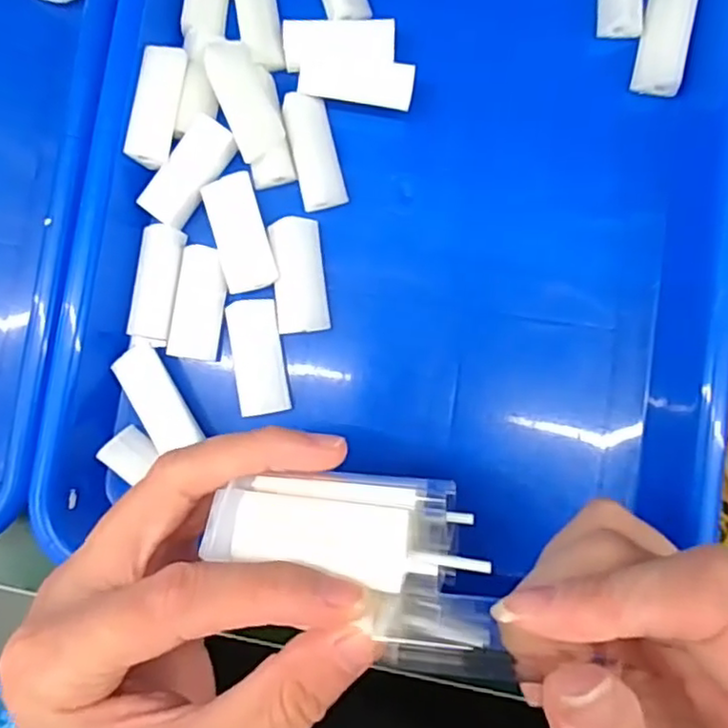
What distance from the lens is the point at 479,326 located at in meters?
0.261

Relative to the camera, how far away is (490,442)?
0.842 feet

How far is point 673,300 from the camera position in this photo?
0.252m

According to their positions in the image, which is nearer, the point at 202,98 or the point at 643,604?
the point at 643,604

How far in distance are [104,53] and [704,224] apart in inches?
9.52

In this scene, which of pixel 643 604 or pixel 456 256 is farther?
pixel 456 256

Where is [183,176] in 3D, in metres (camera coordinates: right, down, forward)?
(-0.072, -0.075, 0.247)

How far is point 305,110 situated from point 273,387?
11.3 cm

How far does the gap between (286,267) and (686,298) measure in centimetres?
15.5

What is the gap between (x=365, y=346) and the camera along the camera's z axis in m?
0.261

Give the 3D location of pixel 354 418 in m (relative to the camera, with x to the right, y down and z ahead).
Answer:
(-0.004, 0.022, 0.259)

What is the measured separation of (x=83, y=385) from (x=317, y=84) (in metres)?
0.151

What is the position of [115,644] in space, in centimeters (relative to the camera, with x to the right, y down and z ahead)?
(-5.7, 6.4, 14.9)

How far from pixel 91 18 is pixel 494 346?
21.1 cm

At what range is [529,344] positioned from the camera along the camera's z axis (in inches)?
10.27

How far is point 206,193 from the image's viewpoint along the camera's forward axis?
0.251 metres

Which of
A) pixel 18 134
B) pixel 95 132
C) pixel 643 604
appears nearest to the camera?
pixel 643 604

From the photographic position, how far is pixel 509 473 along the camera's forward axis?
25.5 centimetres

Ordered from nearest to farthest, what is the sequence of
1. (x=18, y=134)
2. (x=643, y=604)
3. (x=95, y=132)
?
1. (x=643, y=604)
2. (x=95, y=132)
3. (x=18, y=134)

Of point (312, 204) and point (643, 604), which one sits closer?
point (643, 604)

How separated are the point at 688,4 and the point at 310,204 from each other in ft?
0.556

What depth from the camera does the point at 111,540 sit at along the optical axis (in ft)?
0.564

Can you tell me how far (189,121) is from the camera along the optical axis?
0.812ft
